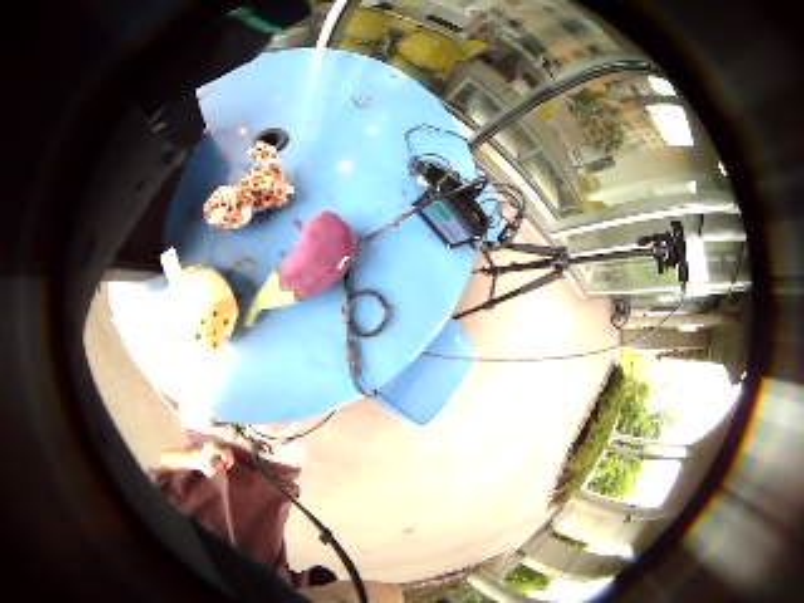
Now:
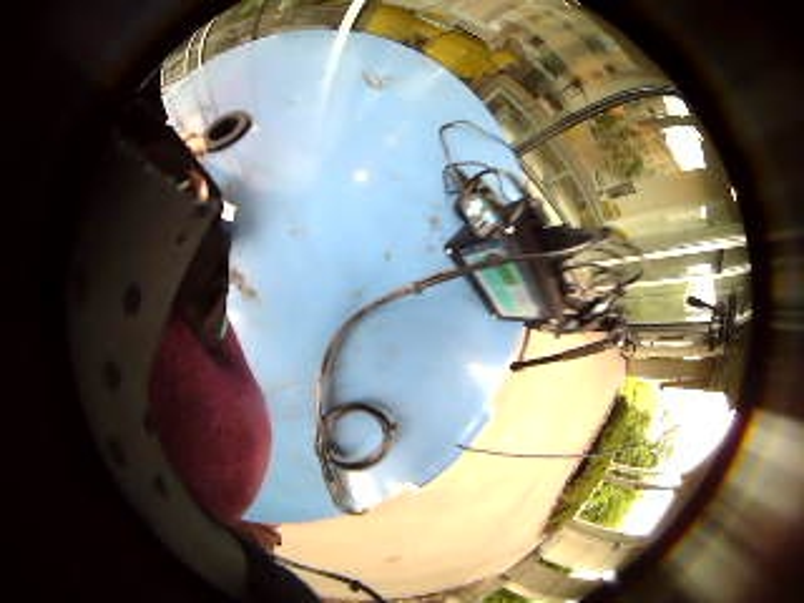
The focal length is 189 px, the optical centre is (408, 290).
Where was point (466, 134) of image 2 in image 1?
[426, 133]
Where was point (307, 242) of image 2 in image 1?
[335, 204]
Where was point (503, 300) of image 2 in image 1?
[449, 232]
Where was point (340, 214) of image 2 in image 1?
[351, 189]
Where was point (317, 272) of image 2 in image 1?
[342, 218]
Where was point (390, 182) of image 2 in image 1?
[377, 170]
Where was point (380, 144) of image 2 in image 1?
[369, 148]
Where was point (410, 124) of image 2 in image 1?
[387, 131]
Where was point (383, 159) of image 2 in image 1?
[371, 157]
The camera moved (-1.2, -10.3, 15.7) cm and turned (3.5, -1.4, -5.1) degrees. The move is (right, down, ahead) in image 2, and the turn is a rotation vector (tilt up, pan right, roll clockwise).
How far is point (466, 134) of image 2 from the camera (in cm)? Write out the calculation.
Match in image 1: (426, 133)
Lens distortion: too large to triangulate
Depth ≈ 27.3 cm
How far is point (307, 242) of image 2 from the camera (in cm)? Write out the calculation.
Match in image 1: (335, 204)
Lens distortion: too large to triangulate
Depth ≈ 17.0 cm
